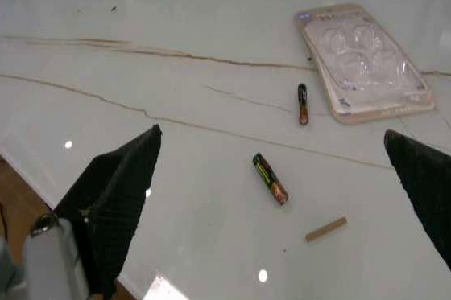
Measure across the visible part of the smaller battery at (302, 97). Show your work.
True size ≈ 4.3 cm
Endpoints: (301, 83), (304, 125)
Apparent size = √((304 - 301)² + (125 - 83)²) = 42 px
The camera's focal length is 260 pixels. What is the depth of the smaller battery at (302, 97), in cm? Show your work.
Depth = focal length · true size / apparent size = 260 · 4.3 / 42 = 26.6 cm
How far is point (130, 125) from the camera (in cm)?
29.1
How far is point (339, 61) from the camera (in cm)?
31.2
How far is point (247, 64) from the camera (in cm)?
33.9
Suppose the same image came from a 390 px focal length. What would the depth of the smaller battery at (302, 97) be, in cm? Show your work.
Depth = focal length · true size / apparent size = 390 · 4.3 / 42 = 39.9 cm
